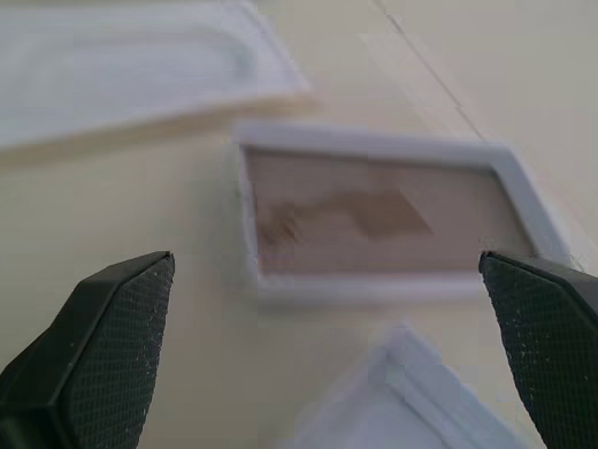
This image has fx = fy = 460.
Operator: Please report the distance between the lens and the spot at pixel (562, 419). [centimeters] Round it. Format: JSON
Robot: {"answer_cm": 7}
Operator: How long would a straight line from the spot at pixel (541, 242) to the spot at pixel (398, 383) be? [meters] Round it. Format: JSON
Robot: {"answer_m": 0.15}
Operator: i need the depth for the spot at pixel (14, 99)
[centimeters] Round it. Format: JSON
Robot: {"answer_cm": 22}
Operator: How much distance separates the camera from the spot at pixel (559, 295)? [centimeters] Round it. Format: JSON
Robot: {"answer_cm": 7}
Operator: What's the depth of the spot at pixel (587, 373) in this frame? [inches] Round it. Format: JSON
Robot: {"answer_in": 3}
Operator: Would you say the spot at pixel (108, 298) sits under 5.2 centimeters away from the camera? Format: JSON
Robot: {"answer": false}
